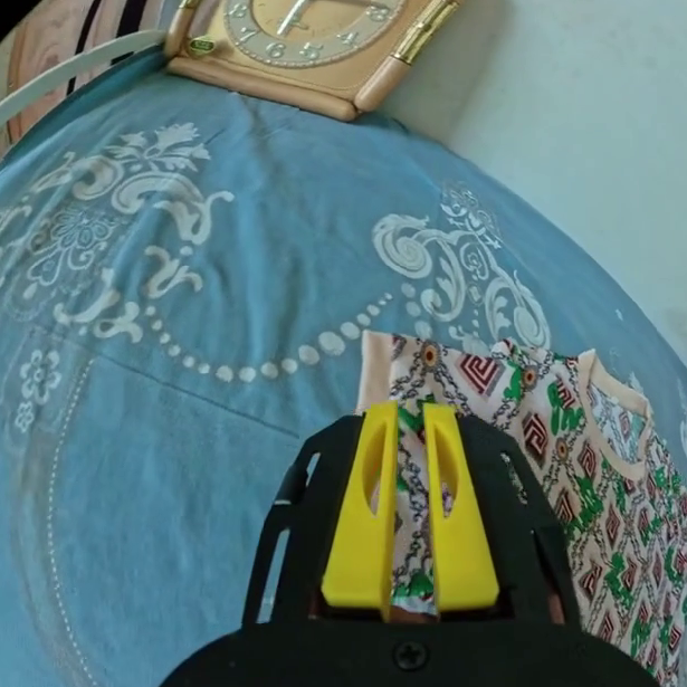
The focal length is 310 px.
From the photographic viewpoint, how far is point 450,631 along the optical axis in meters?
0.037

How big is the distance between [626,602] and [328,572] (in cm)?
51.3

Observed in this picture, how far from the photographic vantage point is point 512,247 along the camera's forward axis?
1.561ft

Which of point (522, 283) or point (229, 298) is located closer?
point (229, 298)

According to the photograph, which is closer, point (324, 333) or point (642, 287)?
point (324, 333)

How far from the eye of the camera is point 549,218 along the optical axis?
62.2 centimetres

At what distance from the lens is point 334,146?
0.442 meters

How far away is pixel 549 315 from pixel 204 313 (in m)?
0.462

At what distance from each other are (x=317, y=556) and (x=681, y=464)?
909mm

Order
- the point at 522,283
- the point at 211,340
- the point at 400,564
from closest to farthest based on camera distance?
the point at 400,564
the point at 211,340
the point at 522,283

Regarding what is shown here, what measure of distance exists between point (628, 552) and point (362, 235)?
0.576 m

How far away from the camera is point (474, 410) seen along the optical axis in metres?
0.282

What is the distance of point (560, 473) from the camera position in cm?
27.5

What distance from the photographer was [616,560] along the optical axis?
23.6 centimetres

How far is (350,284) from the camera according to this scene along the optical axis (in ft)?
1.045

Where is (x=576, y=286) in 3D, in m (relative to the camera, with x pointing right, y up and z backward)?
(0.452, 0.140, -0.513)

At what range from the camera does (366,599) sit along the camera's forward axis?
51mm

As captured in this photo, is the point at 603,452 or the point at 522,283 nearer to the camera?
the point at 603,452

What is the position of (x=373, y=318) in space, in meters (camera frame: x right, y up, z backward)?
(0.028, 0.024, -0.306)

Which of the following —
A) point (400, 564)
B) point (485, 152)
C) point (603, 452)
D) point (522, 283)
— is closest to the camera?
point (400, 564)

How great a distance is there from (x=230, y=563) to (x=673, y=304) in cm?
118.5

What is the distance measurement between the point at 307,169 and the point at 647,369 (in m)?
0.815

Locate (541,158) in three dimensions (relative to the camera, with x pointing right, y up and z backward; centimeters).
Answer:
(38.9, 43.0, -53.7)
